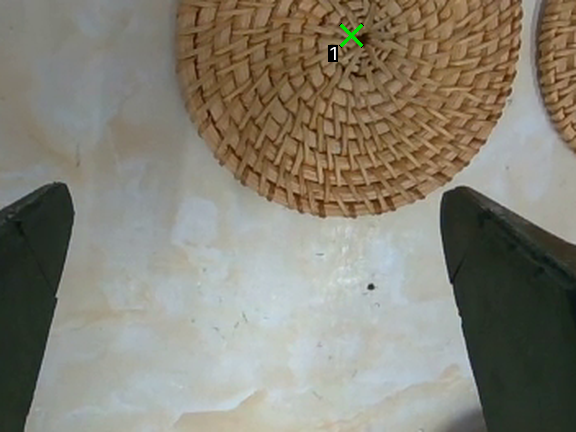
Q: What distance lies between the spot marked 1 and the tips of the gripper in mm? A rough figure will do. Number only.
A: 65
